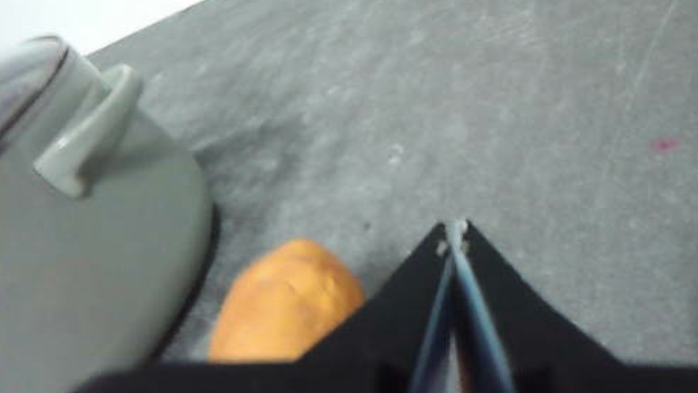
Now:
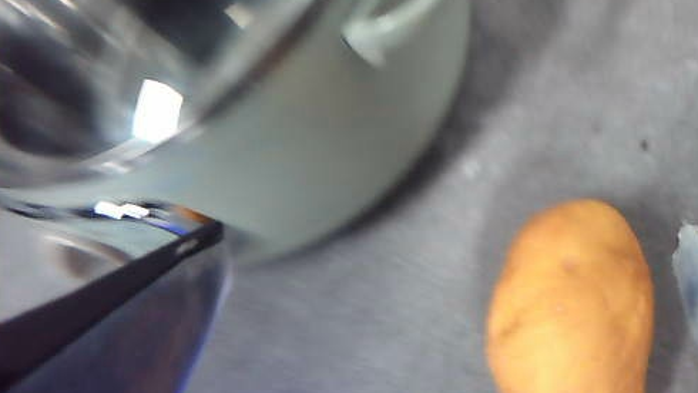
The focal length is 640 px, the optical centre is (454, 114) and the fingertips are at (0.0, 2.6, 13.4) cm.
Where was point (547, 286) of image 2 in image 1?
[244, 300]
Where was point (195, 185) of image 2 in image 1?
out of view
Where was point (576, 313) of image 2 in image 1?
[265, 305]
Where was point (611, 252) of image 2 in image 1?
[298, 258]
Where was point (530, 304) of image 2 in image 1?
[233, 317]
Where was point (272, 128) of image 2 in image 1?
out of view
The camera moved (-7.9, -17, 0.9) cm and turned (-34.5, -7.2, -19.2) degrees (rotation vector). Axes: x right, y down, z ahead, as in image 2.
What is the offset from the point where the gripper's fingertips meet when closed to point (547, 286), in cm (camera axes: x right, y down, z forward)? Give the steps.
Match in image 1: (244, 300)
Lens distortion: small
Corrected for the turn = (244, 300) rotated by (34.5, 7.2, 19.2) degrees = (341, -159)
Shift in y = -159 - 286 = -445 px
Pixels from centre = -159 - 114 = -273 px
Depth = (focal length · move down - pixels from centre · move ahead) / shift = (640 · (-17) - (-273) · 0.9) / (-445) = (-10880 - (-245.7)) / (-445) = -10634.3 / (-445) = 23.9 cm
Right of the camera = (x - centre x) · depth / focal length = (547 - 454) · 23.9 / 640 = 3.5 cm
Down from the camera = (y - centre y) · depth / focal length = (286 - 114) · 23.9 / 640 = 6.4 cm
From the fingertips = (right, down, depth) - fingertips = (3.5, 6.4, 23.9) - (0.0, 2.6, 13.4) = (3.5, 3.8, 10.5) cm
Is that point where the fingertips would close? no
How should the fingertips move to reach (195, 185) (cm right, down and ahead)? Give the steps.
Match in image 1: out of view, so can't triangulate
Depth by eye ≈ 24.5 cm
Right of the camera = (x - centre x) · depth / focal length = (195 - 454) · 24.5 / 640 = -9.9 cm
Down from the camera = (y - centre y) · depth / focal length = (185 - 114) · 24.5 / 640 = 2.7 cm
From the fingertips = (right, down, depth) - fingertips = (-9.9, 2.7, 24.5) - (0.0, 2.6, 13.4) = (-9.9, 0.1, 11.1) cm
Is that point where the fingertips would close? no
